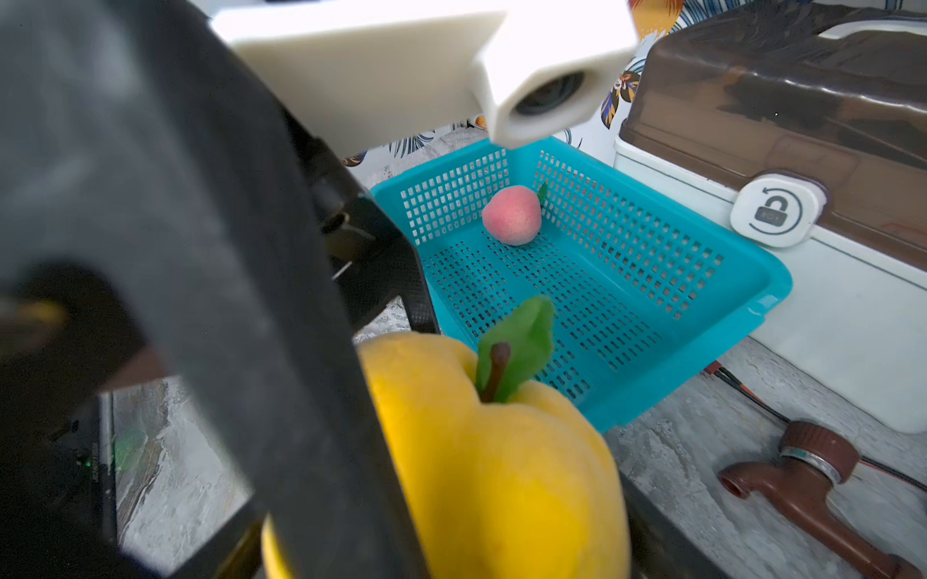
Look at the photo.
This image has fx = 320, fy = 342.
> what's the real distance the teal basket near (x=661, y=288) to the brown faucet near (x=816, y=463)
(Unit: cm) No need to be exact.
The distance is about 17 cm.
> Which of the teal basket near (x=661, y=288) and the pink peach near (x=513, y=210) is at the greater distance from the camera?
It's the pink peach.
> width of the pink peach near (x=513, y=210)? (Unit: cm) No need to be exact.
roughly 8 cm
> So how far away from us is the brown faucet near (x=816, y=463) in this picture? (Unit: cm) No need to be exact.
23 cm from the camera.
